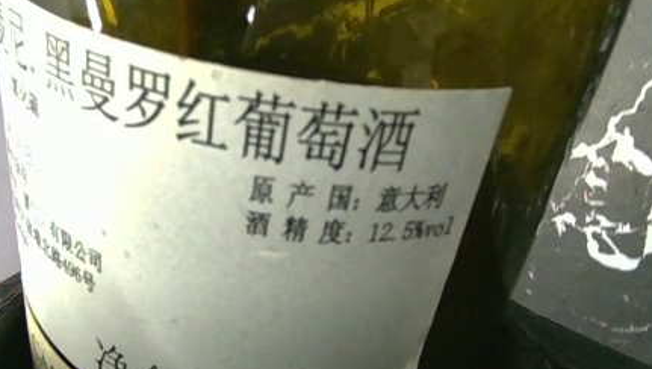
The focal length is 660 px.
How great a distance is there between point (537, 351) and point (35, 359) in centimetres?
7.0

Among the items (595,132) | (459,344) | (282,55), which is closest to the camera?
(282,55)

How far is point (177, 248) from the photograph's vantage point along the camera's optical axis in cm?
6.2

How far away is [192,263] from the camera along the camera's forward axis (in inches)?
2.47

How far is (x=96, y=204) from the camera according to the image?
0.207ft

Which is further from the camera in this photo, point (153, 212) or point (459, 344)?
point (459, 344)

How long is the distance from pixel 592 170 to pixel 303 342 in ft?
0.729

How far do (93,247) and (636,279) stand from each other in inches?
9.43

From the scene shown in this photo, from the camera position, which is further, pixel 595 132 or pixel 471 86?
pixel 595 132

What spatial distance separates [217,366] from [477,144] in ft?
0.114

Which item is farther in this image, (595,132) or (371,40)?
(595,132)

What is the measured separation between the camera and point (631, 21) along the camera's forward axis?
0.801 feet

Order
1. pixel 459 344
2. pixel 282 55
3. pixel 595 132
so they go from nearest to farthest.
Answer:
pixel 282 55 → pixel 459 344 → pixel 595 132

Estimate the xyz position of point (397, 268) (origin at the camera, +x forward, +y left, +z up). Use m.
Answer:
(0.067, -0.007, -0.008)

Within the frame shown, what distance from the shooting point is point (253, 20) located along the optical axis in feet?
0.177

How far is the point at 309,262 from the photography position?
6.3cm

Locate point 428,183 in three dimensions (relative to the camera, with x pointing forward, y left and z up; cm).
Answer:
(6.2, -0.9, 0.0)

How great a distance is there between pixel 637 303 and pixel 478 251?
0.215m

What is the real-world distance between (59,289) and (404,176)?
0.135 feet

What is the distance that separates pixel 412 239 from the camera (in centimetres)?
6.5

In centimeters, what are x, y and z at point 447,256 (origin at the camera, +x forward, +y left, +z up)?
(7.0, -1.2, -0.8)

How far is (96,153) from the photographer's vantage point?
0.060 m

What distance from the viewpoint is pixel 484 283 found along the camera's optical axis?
79 mm
